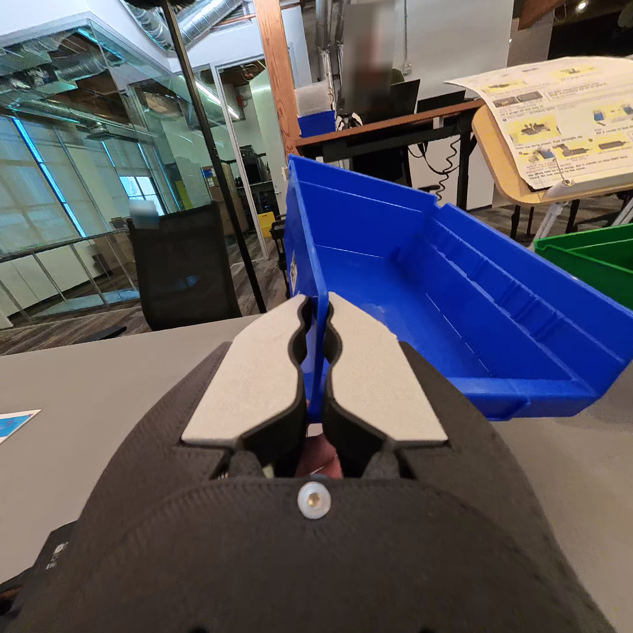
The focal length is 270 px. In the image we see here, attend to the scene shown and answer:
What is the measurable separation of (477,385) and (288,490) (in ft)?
0.449

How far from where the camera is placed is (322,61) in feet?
11.430

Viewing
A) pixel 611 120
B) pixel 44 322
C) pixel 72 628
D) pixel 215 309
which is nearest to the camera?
pixel 72 628

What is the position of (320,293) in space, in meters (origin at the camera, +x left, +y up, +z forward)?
(-0.002, 0.010, 0.119)

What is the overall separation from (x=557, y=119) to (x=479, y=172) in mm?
4711

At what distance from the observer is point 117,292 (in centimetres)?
398.0

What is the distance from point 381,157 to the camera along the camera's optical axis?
210.2 cm

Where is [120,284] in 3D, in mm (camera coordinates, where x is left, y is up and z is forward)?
(3317, 549, 4494)

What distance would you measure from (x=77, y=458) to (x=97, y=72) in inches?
196.19

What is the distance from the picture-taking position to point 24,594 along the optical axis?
0.248 meters

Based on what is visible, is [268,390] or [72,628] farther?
[268,390]

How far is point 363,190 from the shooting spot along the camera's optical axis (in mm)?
336

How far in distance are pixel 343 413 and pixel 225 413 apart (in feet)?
0.101

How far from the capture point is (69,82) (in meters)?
3.589

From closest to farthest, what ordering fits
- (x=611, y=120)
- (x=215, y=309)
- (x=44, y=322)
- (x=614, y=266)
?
(x=614, y=266) < (x=611, y=120) < (x=215, y=309) < (x=44, y=322)

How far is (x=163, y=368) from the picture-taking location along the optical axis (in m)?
0.611

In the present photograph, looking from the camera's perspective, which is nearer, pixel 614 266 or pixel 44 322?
pixel 614 266

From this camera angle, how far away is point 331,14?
3.078m

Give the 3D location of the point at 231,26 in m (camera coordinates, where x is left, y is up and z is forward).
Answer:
(0.951, 3.255, 2.985)

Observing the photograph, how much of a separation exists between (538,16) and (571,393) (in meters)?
8.177

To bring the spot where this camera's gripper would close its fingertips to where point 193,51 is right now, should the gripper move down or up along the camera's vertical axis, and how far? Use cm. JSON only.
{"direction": "up", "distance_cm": 307.4}

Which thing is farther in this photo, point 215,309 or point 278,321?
point 215,309

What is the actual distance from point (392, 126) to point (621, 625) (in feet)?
5.883

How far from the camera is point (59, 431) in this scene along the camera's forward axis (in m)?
0.483

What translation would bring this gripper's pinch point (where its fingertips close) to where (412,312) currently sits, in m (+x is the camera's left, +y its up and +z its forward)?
(-0.105, -0.007, 0.149)

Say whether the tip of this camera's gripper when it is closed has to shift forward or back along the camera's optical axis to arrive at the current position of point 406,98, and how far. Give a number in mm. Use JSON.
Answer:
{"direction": "forward", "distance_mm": 1413}

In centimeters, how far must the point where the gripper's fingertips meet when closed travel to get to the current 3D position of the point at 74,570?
11.9
